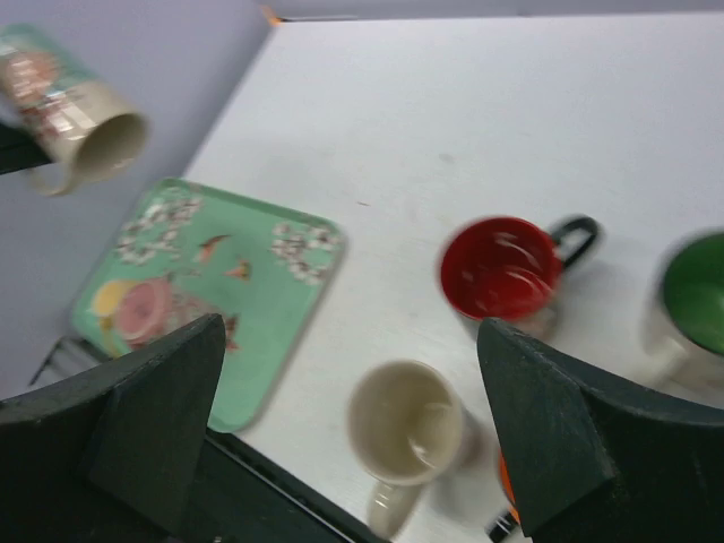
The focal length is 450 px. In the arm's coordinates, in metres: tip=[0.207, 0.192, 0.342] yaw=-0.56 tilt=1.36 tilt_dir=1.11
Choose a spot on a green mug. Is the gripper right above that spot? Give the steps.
Green mug: at (696, 294)
Going straight down, the gripper lands at: (500, 436)
Error right in the image: about 0.191 m
Error up in the image: about 0.110 m
Image right, in the arm's axes = (cos(yaw), sin(yaw)) = (cos(-0.56), sin(-0.56)) = (0.847, -0.531)
Image up, in the arm's axes = (-sin(yaw), cos(yaw)) = (0.531, 0.847)
Move = error right * image right + error up * image up = 0.191 * (0.847, -0.531) + 0.110 * (0.531, 0.847) = (0.220, -0.008) m
New position = tip + move = (0.207, 0.192) + (0.220, -0.008) = (0.427, 0.184) m
Length of the move = sqrt(0.220^2 + (-0.008)^2) = 0.220 m
Lined up (within 0.02 m)? 0.220 >= 0.02, so no
